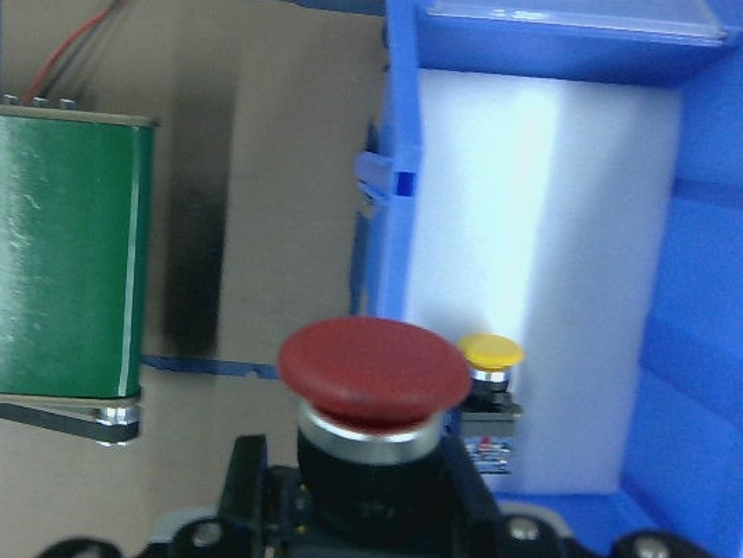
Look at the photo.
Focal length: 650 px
Operator: Does the red-capped button at (372, 373) surpass 1.9 centimeters in width? (Y/N)
Robot: Y.
Operator: Tell me the distance between the camera and the yellow-capped button at (487, 352). Use cm. Reply in plain English.
Robot: Depth: 37.5 centimeters.
Operator: How far does the camera sit from the red-capped button at (372, 373)? Use cm. Reply in plain English.
Robot: Maybe 13.2 centimeters.
